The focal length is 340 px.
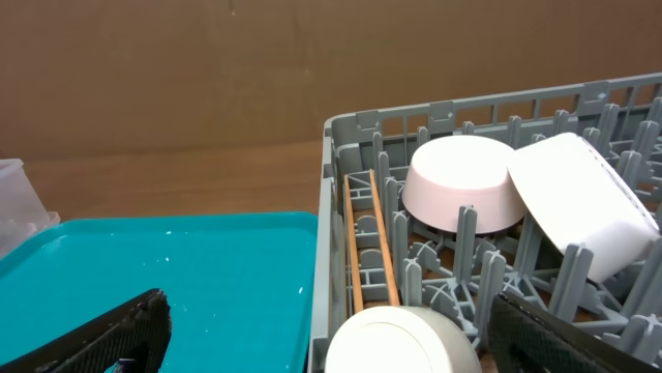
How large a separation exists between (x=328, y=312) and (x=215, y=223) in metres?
0.288

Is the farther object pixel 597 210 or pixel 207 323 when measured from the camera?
pixel 207 323

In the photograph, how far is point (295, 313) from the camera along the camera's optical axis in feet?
0.986

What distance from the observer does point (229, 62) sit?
581mm

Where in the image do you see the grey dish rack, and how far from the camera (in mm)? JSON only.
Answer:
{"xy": [330, 207], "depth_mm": 261}

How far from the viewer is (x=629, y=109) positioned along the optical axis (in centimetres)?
39.8

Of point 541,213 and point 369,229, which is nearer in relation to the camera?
point 541,213

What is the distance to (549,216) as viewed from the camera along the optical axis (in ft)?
0.737

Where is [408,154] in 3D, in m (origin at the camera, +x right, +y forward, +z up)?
(0.105, 0.443, 0.040)

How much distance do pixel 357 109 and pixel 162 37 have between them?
35.8cm

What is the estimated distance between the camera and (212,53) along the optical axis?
576mm

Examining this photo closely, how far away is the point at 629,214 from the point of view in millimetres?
207

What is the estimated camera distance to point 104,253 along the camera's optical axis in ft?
1.374

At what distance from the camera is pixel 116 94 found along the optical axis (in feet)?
2.120

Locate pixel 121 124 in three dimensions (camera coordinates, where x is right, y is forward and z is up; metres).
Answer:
(-0.421, 0.680, 0.123)

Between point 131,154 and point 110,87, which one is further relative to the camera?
point 131,154

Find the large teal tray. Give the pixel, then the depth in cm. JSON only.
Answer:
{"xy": [186, 270], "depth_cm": 36.9}

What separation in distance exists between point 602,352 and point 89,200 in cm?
66.9

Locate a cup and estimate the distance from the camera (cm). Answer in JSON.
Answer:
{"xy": [398, 347], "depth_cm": 13.9}

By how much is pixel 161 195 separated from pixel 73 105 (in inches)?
13.21
